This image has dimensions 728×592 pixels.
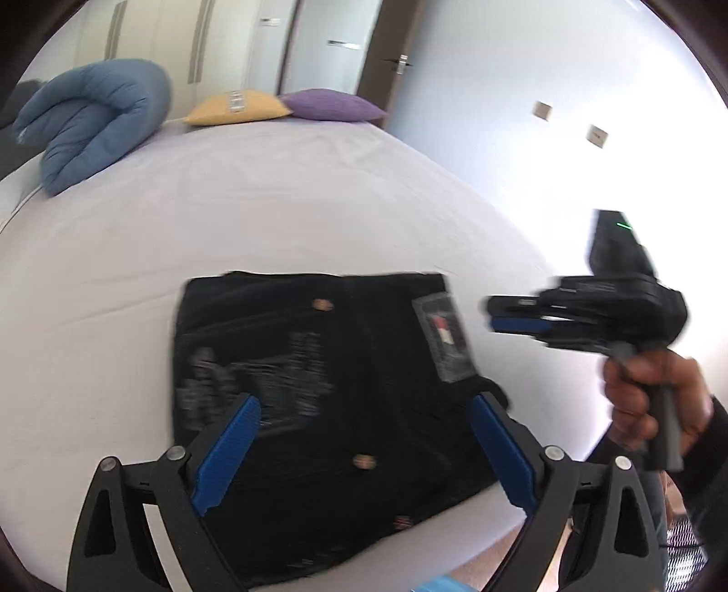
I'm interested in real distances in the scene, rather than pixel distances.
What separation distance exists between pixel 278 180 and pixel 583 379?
652 mm

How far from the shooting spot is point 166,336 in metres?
0.24

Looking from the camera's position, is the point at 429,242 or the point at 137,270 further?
the point at 429,242

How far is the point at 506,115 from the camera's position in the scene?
3.563 feet

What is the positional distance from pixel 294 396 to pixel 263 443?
4.5cm

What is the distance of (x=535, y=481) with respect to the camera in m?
0.06

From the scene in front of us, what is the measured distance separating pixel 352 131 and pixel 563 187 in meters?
1.02

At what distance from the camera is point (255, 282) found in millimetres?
264

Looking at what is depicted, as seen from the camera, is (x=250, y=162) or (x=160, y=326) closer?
(x=160, y=326)

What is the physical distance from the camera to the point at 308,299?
9.98 inches

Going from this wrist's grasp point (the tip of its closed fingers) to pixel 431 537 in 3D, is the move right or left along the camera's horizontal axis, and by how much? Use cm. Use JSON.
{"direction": "right", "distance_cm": 5.9}

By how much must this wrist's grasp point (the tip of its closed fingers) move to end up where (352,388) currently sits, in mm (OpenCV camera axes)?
(-7, 26, 88)

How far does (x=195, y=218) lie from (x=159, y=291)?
0.17 metres

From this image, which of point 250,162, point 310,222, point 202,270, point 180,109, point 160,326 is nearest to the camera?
point 160,326

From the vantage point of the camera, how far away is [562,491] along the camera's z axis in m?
0.05

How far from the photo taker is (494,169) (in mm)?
1279

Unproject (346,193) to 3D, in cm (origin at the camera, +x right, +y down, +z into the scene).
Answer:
(-3.0, -23.2, 50.5)

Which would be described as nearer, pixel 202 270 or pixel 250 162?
pixel 202 270

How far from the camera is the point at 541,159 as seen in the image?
102.9 cm

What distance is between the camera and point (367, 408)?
0.695 ft

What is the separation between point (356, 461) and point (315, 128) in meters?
1.02

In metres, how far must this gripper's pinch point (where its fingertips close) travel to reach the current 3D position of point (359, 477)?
0.10

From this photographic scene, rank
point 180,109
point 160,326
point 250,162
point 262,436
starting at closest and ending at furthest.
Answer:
1. point 262,436
2. point 160,326
3. point 250,162
4. point 180,109

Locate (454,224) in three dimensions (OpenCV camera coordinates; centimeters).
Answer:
(18.2, -17.2, 50.5)

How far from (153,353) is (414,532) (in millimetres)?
291

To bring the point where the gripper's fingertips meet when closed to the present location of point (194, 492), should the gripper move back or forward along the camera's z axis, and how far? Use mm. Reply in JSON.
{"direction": "back", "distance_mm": 75}

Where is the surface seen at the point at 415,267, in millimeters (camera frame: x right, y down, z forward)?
(77, -64, 388)
